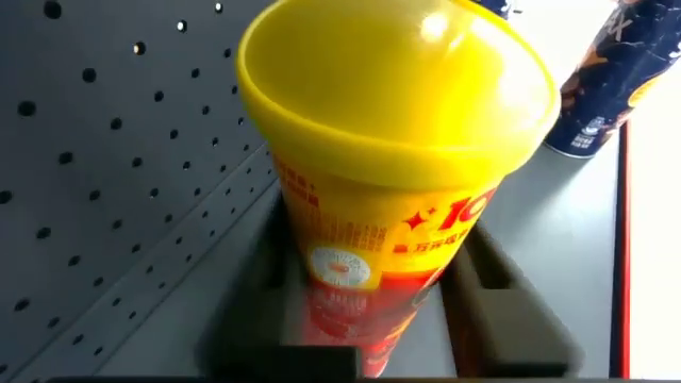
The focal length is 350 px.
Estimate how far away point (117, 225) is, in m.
0.18
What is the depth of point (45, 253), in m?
0.15
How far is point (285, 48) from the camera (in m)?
0.07
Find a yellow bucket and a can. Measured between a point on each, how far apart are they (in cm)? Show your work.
Yellow bucket: pixel (384, 121), depth ~ 5.6 cm
Can: pixel (634, 49), depth ~ 28.7 cm
Gap in the image plane ~ 26.1 cm
Depth gap = 28.7 - 5.6 = 23.1 cm
Total distance = sqrt(gap in the image plane**2 + depth gap**2) = sqrt(26.1**2 + 23.1**2) = 34.9 cm
